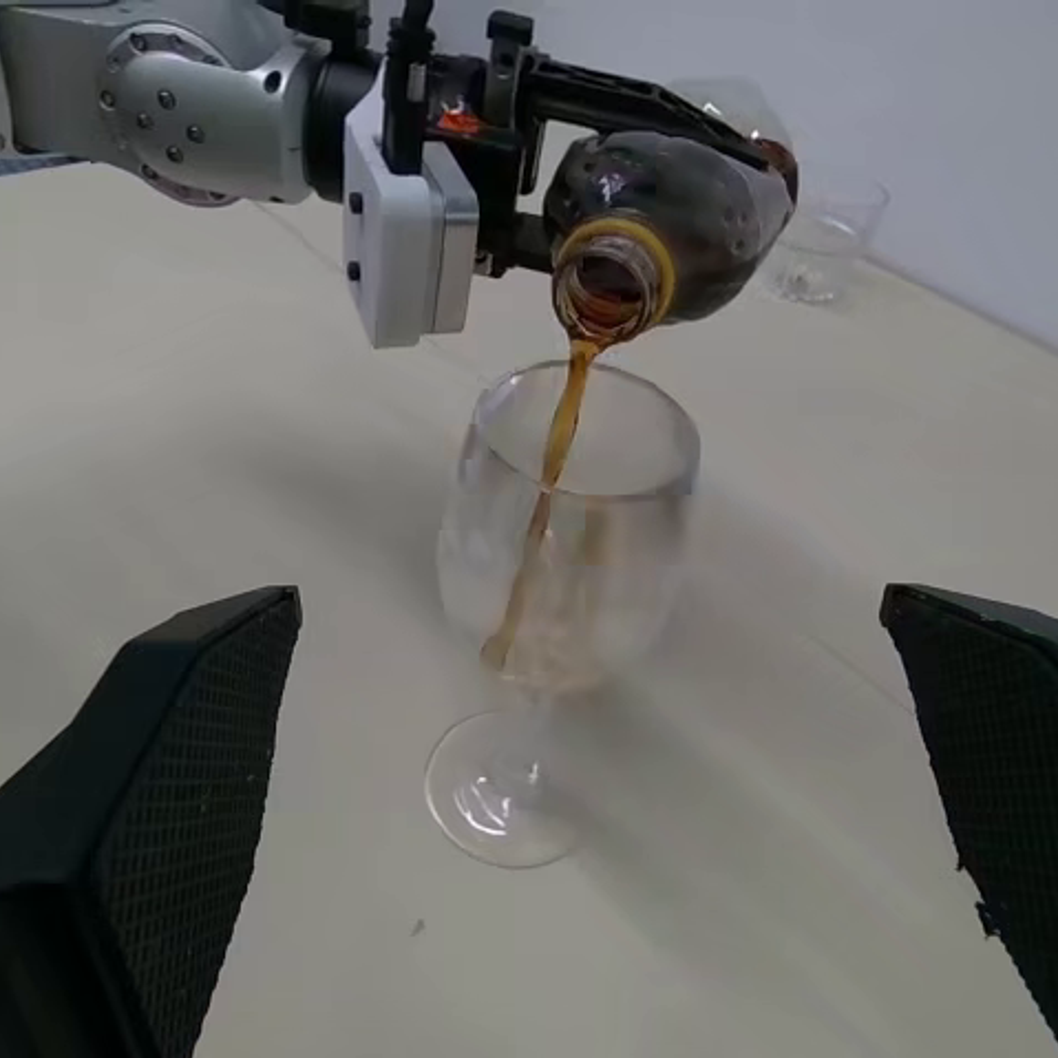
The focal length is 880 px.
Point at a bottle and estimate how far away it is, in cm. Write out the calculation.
Pixel: (659, 221)
Endpoints: (659, 135), (680, 321)
Span in pixels = √((680 - 659)² + (321 - 135)²) = 187 px
Physical span ≈ 4.7 cm
Depth = focal length × physical span / span in pixels = 880 × 4.7 / 187 = 22.1 cm
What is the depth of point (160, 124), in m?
0.266
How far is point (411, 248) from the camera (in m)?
0.219
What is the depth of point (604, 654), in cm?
24.9
